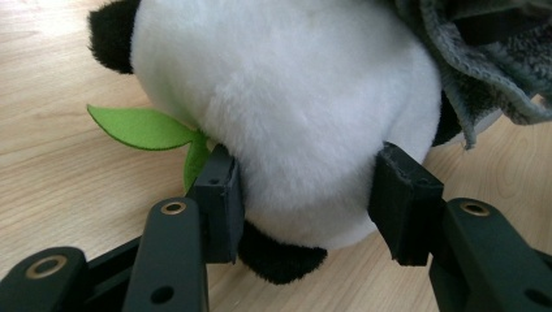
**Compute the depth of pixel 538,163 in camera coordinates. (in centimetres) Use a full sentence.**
Pixel 538,163 lies at roughly 29.7cm from the camera.

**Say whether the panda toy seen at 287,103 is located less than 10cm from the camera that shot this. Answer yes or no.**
Yes.

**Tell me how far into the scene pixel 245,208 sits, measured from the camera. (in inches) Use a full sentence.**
From the viewpoint of this photo, pixel 245,208 is 3.6in away.

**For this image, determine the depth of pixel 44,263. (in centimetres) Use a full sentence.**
In this image, the depth of pixel 44,263 is roughly 5.5cm.

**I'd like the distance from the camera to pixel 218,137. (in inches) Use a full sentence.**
The distance from the camera to pixel 218,137 is 3.5in.

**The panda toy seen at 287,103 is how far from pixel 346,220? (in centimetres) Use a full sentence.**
Pixel 346,220 and the panda toy seen at 287,103 are 4.3cm apart.

